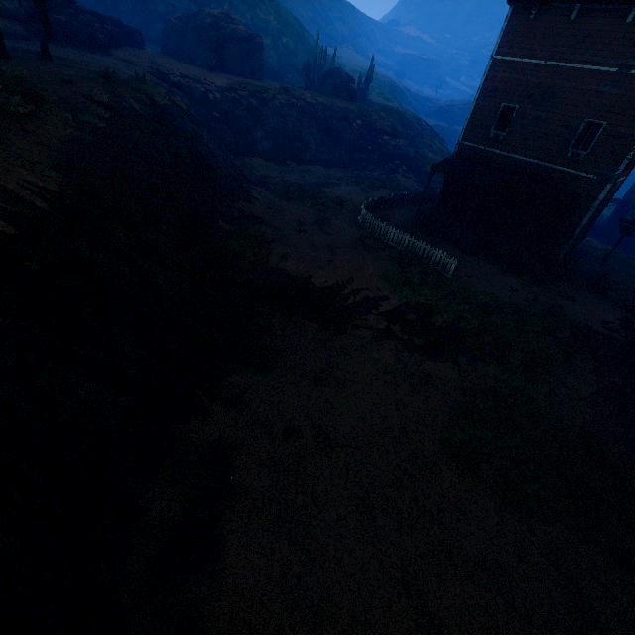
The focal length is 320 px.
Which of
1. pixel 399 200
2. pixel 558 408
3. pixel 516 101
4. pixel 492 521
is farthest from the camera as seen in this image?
pixel 399 200

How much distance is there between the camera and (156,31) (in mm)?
45156

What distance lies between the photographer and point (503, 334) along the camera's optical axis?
14.2 metres

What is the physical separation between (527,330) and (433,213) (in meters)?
9.45

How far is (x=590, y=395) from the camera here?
12.8 meters

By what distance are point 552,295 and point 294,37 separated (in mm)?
63631

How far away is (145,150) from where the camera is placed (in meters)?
12.9

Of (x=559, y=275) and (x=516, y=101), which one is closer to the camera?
(x=516, y=101)

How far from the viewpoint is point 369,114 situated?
118 ft

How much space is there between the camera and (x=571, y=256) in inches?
841

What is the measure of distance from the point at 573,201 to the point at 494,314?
291 inches

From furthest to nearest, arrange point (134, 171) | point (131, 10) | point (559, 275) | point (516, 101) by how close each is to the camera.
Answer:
point (131, 10), point (559, 275), point (516, 101), point (134, 171)

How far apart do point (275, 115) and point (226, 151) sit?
7.27 meters

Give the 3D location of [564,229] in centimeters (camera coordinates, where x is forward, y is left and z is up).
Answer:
(1692, -1314, 468)

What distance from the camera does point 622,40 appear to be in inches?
533

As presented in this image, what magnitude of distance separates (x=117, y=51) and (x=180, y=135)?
54.2 ft

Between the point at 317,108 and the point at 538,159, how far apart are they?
24135mm

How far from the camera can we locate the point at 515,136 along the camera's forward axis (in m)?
17.1

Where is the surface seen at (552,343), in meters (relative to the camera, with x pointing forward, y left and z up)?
(14.09, -10.42, -1.17)

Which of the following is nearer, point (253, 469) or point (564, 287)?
point (253, 469)

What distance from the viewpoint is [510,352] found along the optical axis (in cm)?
1312

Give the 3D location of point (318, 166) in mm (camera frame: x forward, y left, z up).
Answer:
(30766, -144, 14662)
